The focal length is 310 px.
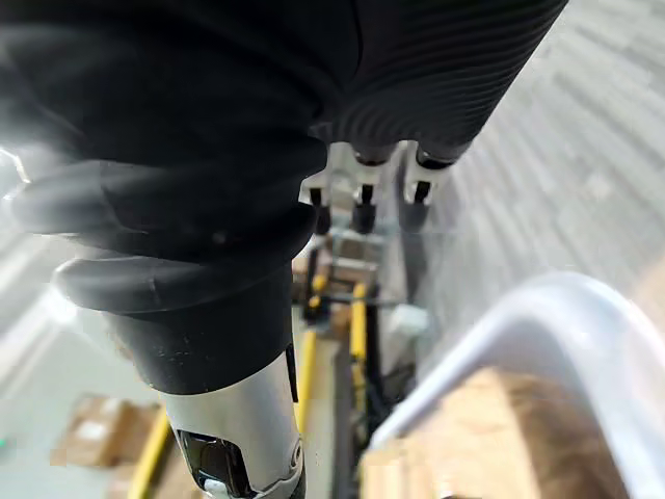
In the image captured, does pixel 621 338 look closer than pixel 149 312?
No

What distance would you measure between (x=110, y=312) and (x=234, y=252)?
0.026 metres

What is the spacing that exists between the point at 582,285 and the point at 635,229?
2.056ft

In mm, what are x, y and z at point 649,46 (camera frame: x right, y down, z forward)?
(654, -433, 597)

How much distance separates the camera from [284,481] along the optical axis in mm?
117

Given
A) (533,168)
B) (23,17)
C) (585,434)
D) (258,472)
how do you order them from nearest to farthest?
(23,17), (258,472), (585,434), (533,168)

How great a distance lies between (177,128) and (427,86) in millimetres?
52

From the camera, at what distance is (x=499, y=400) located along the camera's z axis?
0.535 feet

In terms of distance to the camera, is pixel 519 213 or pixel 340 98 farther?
pixel 519 213

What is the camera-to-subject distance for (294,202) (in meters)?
0.073

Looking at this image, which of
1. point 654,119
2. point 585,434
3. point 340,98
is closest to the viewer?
point 340,98

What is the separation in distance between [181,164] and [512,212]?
111.9 centimetres

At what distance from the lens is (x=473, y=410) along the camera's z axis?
0.571 ft

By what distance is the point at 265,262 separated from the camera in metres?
0.067

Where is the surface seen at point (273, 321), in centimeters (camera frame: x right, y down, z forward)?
(-1.2, 1.4, 7.6)

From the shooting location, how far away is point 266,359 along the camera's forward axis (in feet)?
0.255

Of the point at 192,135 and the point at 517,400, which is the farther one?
the point at 517,400

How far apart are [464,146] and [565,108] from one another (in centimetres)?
100.7

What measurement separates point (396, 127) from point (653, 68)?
0.875 m

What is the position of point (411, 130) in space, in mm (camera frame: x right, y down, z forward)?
(24, -35, 84)

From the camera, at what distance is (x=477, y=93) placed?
0.230 ft

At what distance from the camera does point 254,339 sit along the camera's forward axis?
7.3cm

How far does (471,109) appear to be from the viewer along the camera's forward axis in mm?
75
